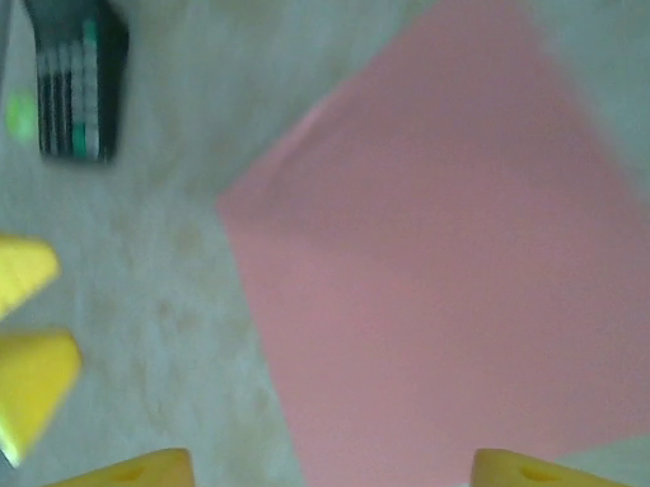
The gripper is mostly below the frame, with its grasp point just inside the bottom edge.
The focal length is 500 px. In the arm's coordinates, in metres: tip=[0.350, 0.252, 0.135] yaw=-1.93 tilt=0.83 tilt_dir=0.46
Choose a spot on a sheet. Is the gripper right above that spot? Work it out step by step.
Sheet: at (471, 254)
Spot straight below the gripper: (538, 396)
Offset right in the image ~ -0.025 m
Offset up in the image ~ 0.057 m
Image right, in the arm's axes = (cos(yaw), sin(yaw)) = (cos(-1.93), sin(-1.93)) = (-0.352, -0.936)
Image up, in the arm's axes = (-sin(yaw), cos(yaw)) = (0.936, -0.352)
Move = offset right * image right + offset up * image up = -0.025 * (-0.352, -0.936) + 0.057 * (0.936, -0.352) = (0.062, 0.003) m
Target = tip + move = (0.350, 0.252) + (0.062, 0.003) = (0.412, 0.255) m
Length of the move = sqrt(0.062**2 + 0.003**2) = 0.062 m
Lined up (within 0.02 m)? 0.062 >= 0.02, so no
